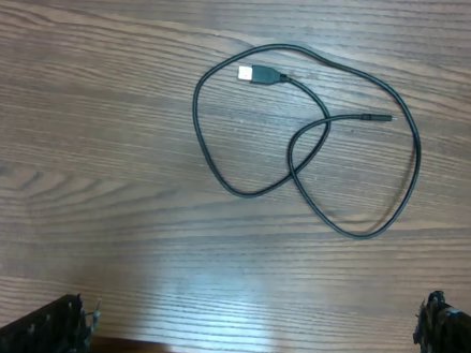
In the pointing direction, the distance still to close between the jaws and the USB plug seen at <260, 74> is 287 mm.
To face the USB plug seen at <260, 74> head-on, the hand should translate 3 mm right and 27 mm up.
